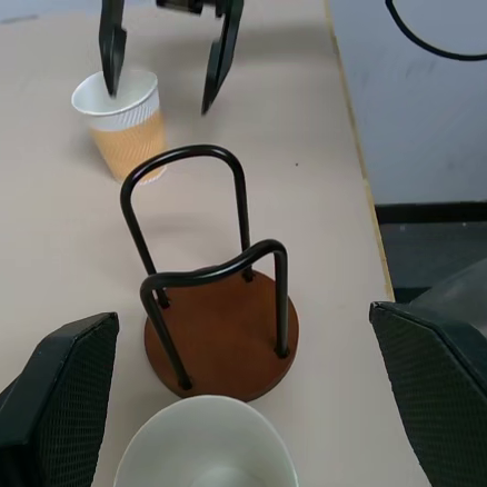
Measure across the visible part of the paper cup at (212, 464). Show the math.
Actual span ≈ 6.9 cm
Edge pixels: (119, 464), (292, 464)
Span in the image = 292 - 119 = 173 px
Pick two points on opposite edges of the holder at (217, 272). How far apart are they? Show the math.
Actual span ≈ 6.8 cm
Edge pixels: (141, 286), (287, 261)
Span in the image = √((287 - 141)² + (286 - 261)²) = 148 px
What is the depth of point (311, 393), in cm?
26.6
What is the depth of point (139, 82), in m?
0.370
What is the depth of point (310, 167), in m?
0.379
